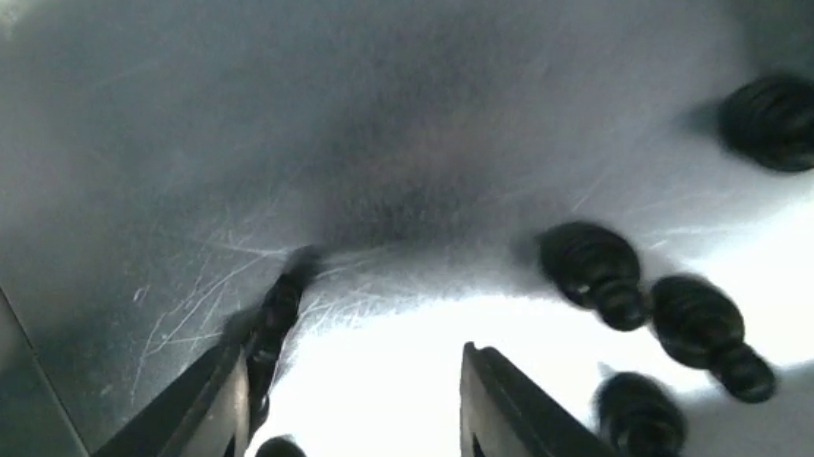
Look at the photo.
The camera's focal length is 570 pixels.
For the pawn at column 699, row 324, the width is 0.013 m.
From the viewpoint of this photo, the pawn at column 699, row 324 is 0.102 m away.
